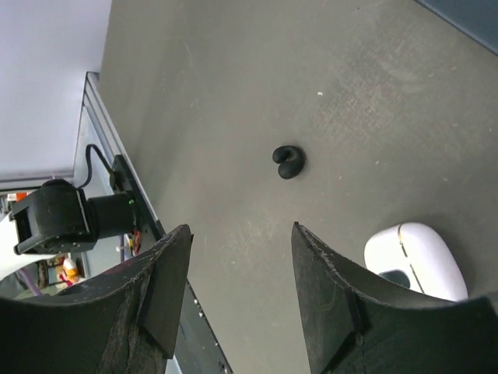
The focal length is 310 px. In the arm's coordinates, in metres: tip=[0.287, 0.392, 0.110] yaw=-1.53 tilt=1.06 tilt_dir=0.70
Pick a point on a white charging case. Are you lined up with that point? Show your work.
White charging case: at (412, 261)
Going straight down, the gripper lands at: (340, 208)
Error right in the picture: about 0.056 m
Error up in the picture: about -0.017 m
Picture right, in the arm's axes = (cos(yaw), sin(yaw)) = (cos(-1.53), sin(-1.53)) = (0.041, -0.999)
Picture up, in the arm's axes = (-sin(yaw), cos(yaw)) = (0.999, 0.041)
Move = error right * picture right + error up * picture up = 0.056 * (0.041, -0.999) + (-0.017) * (0.999, 0.041) = (-0.015, -0.057) m
New position = tip + move = (0.287, 0.392) + (-0.015, -0.057) = (0.272, 0.335) m
Distance to move = sqrt((-0.015)^2 + (-0.057)^2) = 0.059 m
Lined up (within 0.02 m)? 0.059 >= 0.02, so no
